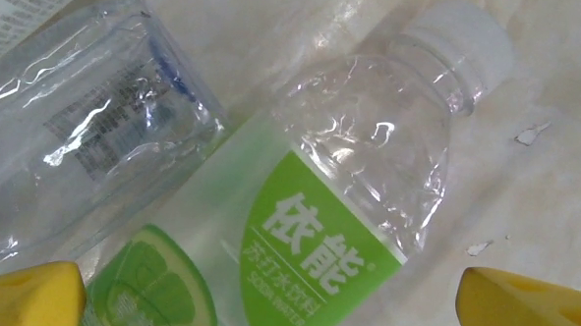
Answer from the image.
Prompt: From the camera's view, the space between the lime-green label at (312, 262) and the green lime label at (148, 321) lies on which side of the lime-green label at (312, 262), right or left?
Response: Left

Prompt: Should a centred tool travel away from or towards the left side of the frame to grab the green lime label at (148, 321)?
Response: Towards

